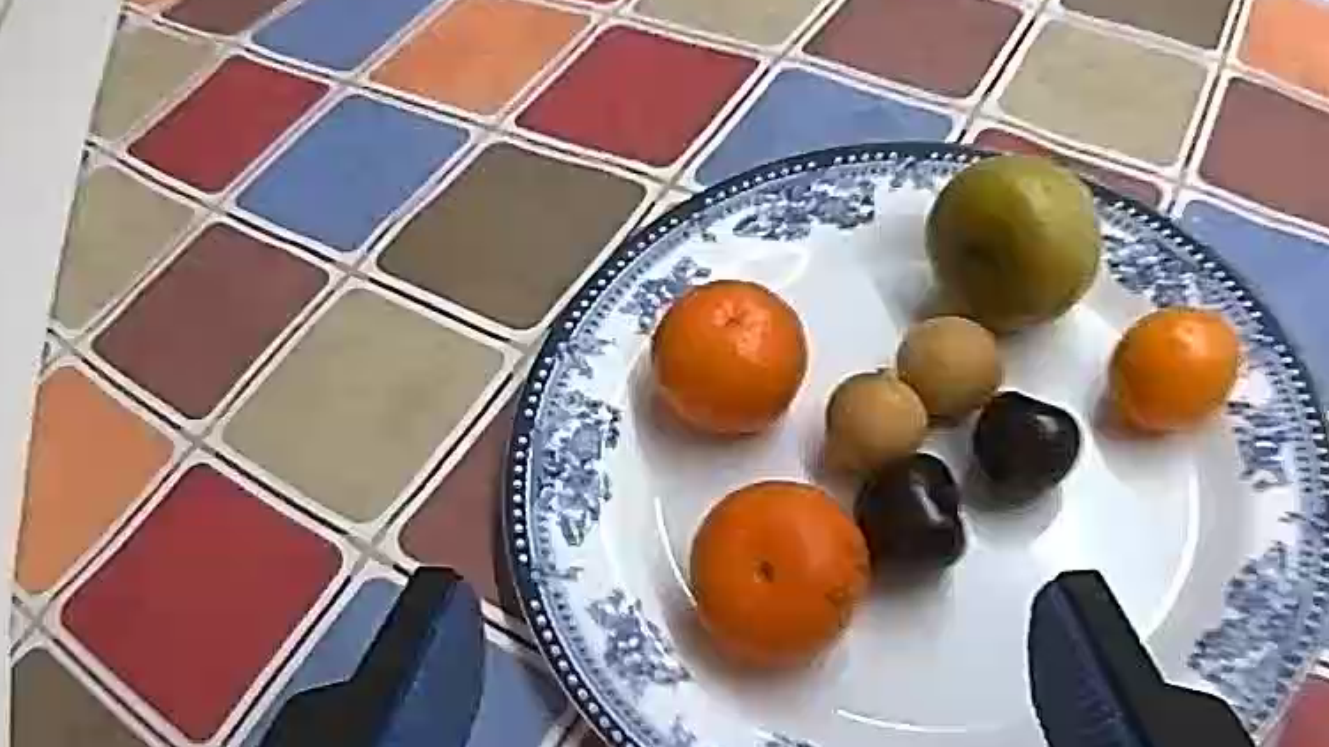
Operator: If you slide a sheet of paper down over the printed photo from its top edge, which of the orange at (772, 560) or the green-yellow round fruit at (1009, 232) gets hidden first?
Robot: the green-yellow round fruit
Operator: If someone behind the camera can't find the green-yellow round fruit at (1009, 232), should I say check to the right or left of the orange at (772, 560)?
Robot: right
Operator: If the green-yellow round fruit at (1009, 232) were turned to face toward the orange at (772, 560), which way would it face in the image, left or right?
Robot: left
